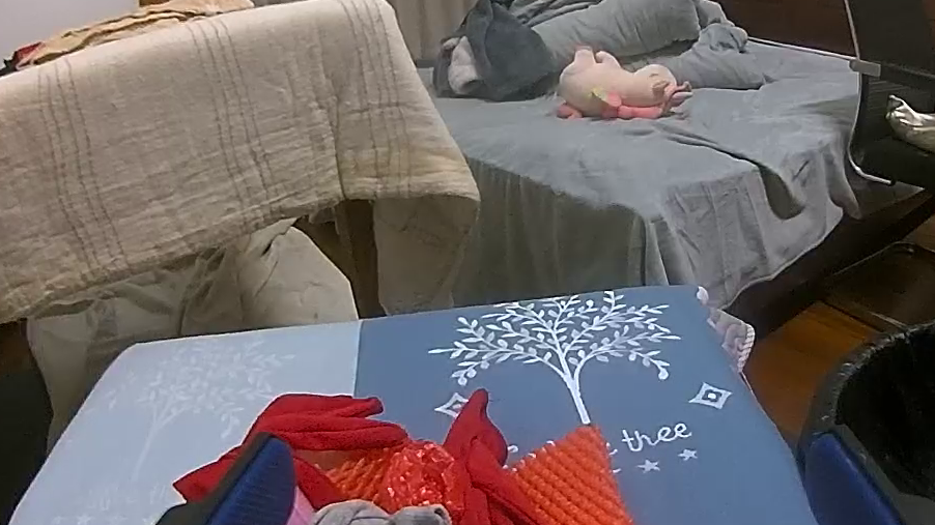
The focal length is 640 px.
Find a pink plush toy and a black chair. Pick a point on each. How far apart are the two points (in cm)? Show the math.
Pink plush toy: pixel (618, 85), depth ≈ 141.9 cm
Black chair: pixel (895, 8), depth ≈ 136.0 cm
Offset in the image plane ≈ 75.7 cm
Depth offset = 141.9 - 136.0 = 5.9 cm
Distance = sqrt(offset in the image plane^2 + depth offset^2) = sqrt(75.7^2 + 5.9^2) = 75.9 cm
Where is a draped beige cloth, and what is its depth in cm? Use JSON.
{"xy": [189, 137], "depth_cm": 66.6}
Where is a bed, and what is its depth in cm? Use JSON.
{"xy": [653, 167], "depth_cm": 111.5}
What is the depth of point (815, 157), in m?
1.33
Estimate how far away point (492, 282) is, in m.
1.40
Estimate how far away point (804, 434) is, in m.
0.40
